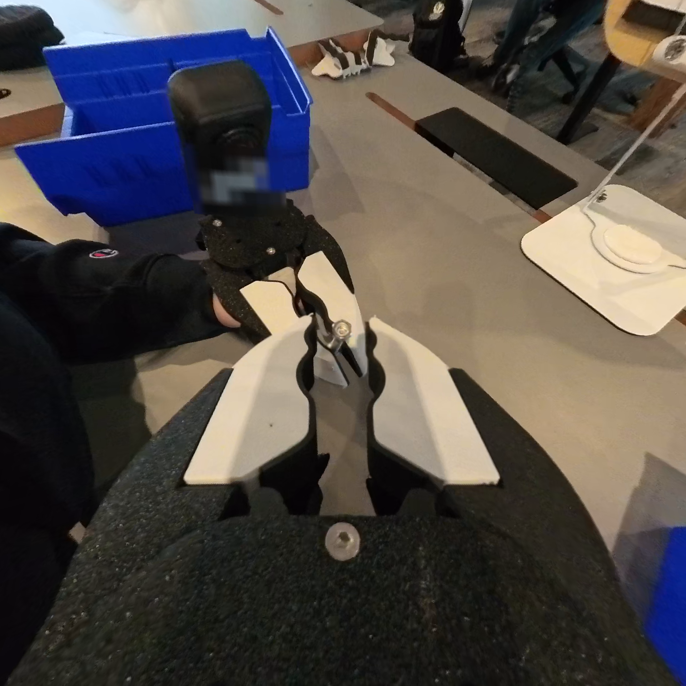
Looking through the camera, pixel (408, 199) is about 391 mm away.
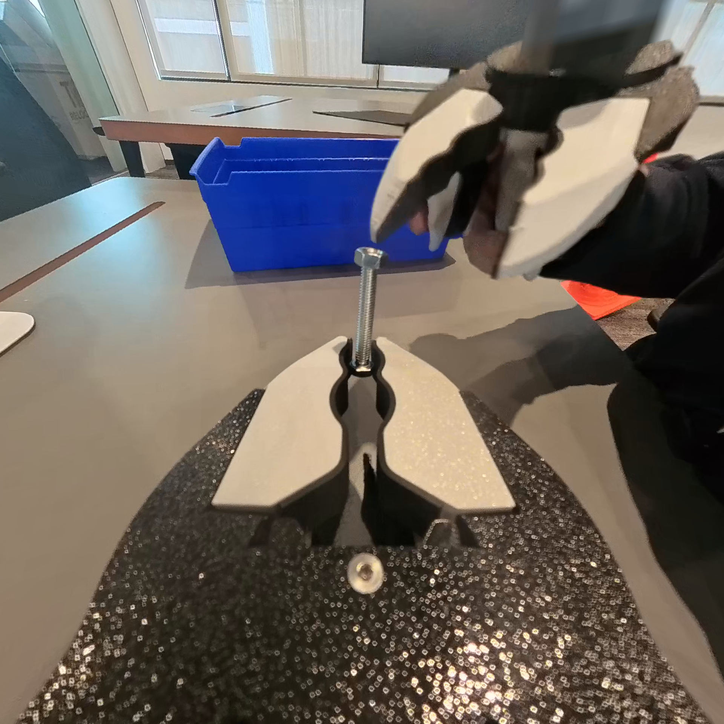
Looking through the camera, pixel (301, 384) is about 98 mm away.
